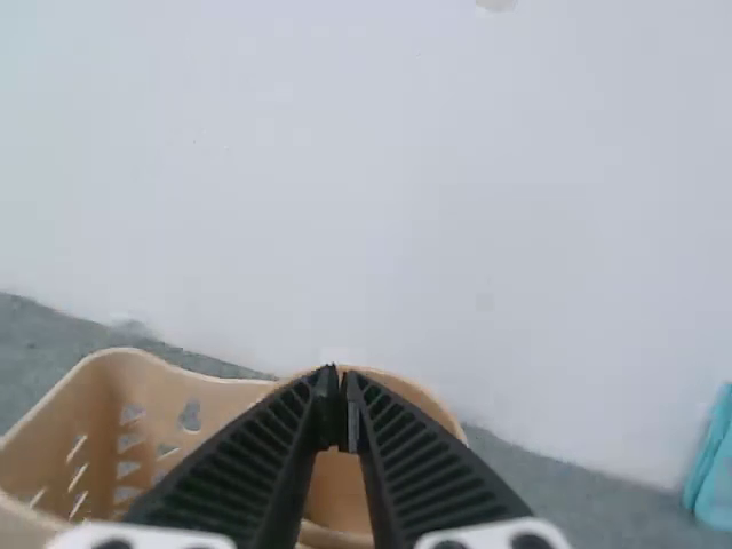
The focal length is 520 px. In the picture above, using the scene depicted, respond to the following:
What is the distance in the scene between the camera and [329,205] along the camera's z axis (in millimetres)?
399

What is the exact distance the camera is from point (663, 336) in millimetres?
395

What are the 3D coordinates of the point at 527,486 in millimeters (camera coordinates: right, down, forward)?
(120, 157, 377)

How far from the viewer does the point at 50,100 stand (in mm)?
432

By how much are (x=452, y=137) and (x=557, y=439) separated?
0.877 ft

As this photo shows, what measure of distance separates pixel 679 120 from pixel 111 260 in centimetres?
45.3

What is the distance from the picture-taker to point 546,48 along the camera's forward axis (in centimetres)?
32.6

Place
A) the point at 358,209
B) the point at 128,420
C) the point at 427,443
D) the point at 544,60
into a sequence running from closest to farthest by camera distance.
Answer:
the point at 427,443 → the point at 128,420 → the point at 544,60 → the point at 358,209

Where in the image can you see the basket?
[81, 428]

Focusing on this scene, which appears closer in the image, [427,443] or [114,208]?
[427,443]

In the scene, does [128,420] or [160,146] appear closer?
[128,420]

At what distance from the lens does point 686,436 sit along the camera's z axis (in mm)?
423

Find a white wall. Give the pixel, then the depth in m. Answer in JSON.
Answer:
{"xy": [366, 170], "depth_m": 0.381}

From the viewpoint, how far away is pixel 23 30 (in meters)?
0.416

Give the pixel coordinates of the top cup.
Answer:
(339, 492)

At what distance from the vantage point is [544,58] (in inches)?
12.94

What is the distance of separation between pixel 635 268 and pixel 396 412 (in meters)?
0.330

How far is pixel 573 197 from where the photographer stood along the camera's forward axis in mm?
359

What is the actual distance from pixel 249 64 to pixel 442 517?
1.194ft

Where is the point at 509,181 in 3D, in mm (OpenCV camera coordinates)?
(104, -61, 363)
